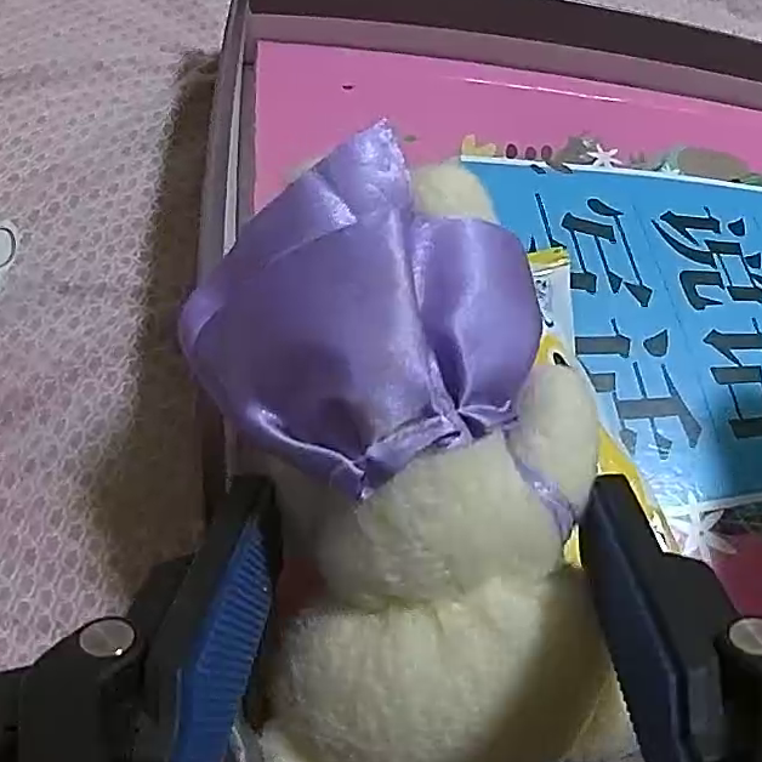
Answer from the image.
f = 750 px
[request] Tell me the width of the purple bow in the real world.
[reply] 45 millimeters.
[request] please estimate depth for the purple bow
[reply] 97 millimeters.
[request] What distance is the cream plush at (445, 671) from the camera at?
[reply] 92 millimeters.
